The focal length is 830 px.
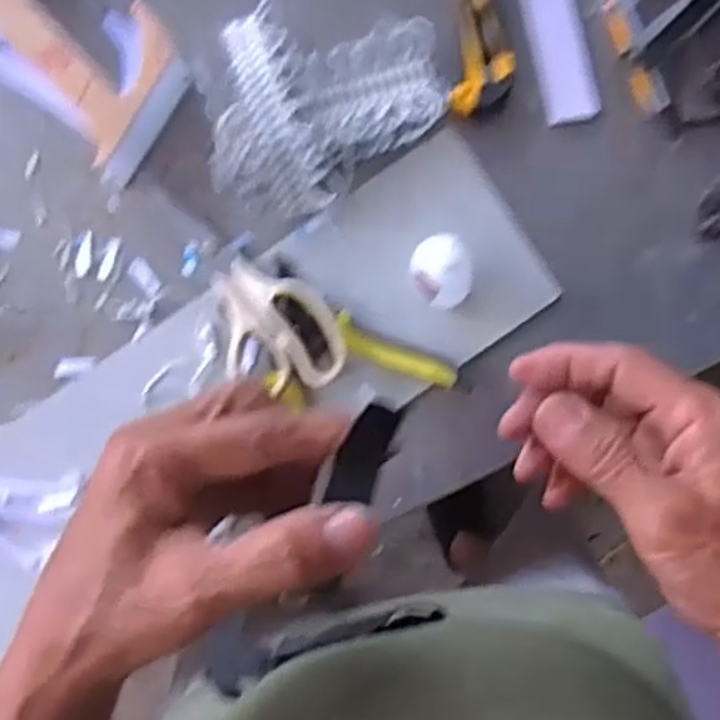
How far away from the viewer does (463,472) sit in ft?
1.886

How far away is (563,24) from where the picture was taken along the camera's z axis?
60.2 cm

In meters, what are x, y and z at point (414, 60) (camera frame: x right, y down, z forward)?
(0.039, -0.193, 0.586)

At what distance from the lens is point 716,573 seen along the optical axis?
0.965ft

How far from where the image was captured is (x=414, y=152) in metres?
0.604

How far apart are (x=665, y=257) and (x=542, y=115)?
0.130 m

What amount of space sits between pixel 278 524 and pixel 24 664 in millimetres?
103

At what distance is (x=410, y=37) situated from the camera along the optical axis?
58.7 centimetres

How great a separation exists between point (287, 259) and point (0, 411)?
0.220 metres

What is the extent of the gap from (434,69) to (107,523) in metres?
0.413

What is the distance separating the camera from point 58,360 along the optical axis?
592 millimetres

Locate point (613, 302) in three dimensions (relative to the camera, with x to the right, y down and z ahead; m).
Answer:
(0.179, -0.038, 0.583)

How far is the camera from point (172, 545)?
27.8cm

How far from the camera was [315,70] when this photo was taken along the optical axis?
579 millimetres

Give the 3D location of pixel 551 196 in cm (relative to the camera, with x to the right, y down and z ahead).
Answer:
(13.6, -11.0, 59.5)

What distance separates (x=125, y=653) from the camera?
0.273 metres

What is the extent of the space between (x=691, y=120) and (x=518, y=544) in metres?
0.486
